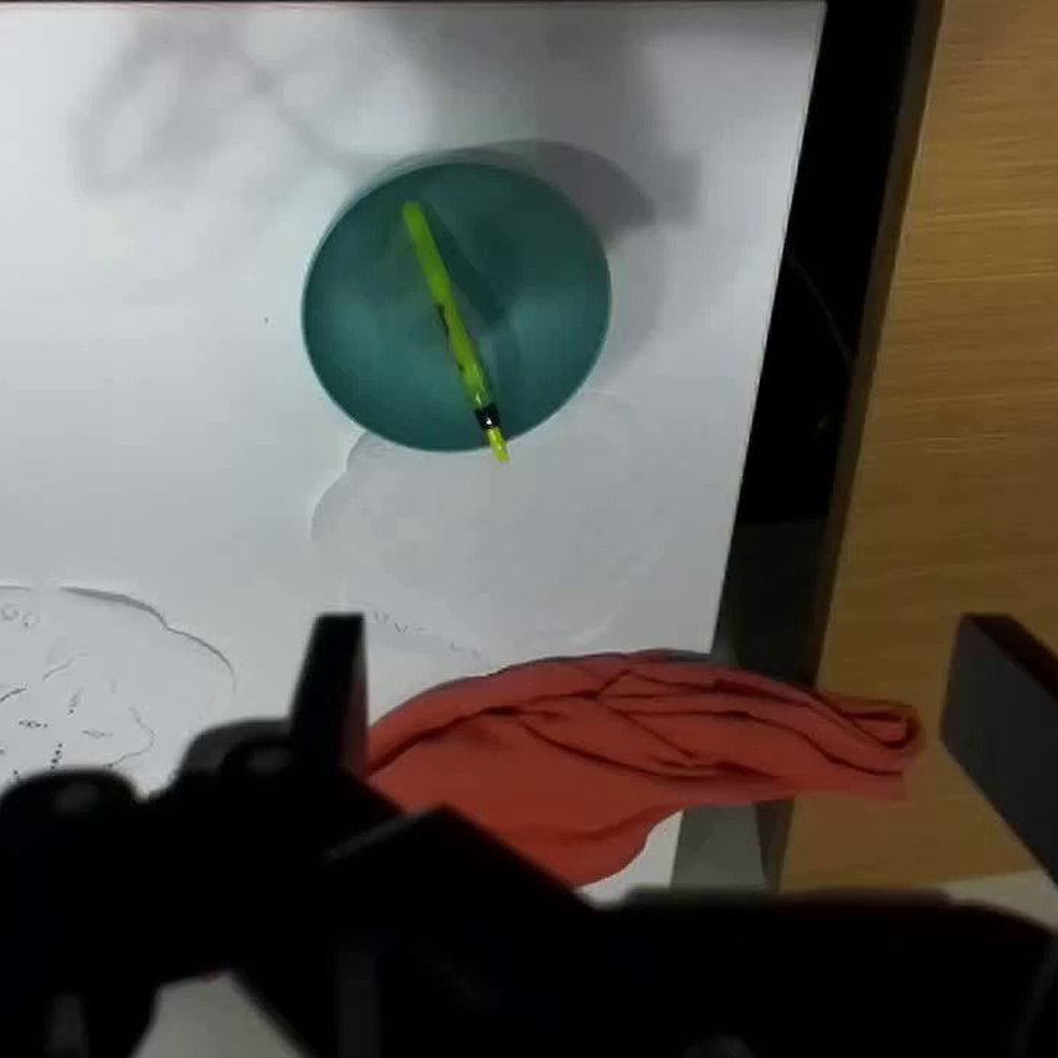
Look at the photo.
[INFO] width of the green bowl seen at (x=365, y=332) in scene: 17.5 centimeters
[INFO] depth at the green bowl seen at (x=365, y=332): 65.0 centimeters
